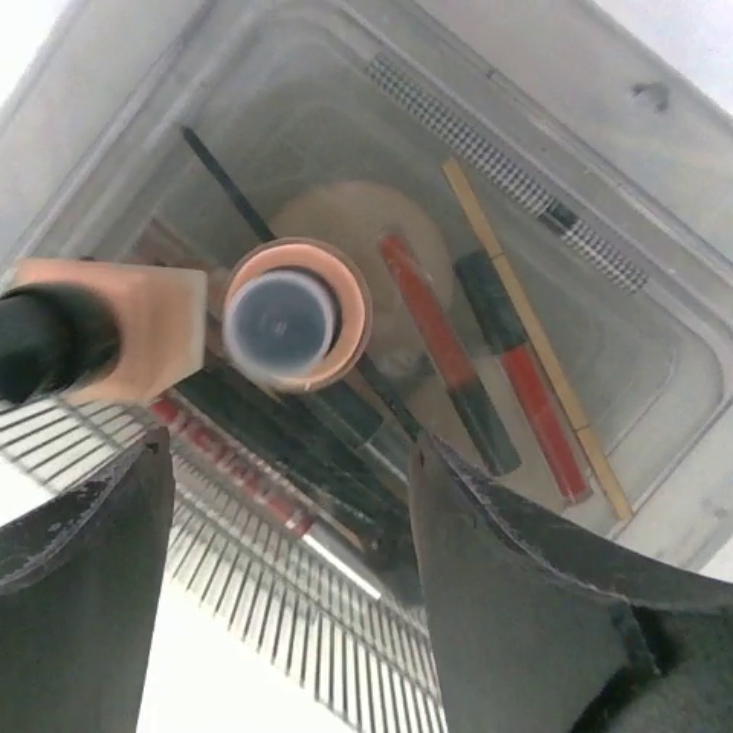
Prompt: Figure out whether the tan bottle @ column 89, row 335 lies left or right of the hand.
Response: left

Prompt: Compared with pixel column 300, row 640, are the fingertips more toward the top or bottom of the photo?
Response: top

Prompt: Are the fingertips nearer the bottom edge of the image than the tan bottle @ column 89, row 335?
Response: yes

